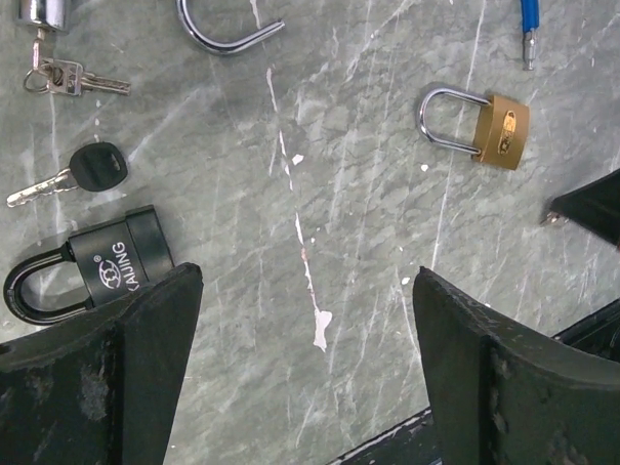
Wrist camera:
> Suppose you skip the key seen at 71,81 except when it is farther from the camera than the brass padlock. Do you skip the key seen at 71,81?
Yes.
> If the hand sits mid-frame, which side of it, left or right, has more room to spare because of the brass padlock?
Left.
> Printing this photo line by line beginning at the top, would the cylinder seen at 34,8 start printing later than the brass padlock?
No.
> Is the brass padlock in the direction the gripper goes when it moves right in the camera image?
Yes.
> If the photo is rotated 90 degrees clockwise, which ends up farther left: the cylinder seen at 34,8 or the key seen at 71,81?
The key.
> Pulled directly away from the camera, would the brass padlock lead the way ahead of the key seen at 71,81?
Yes.
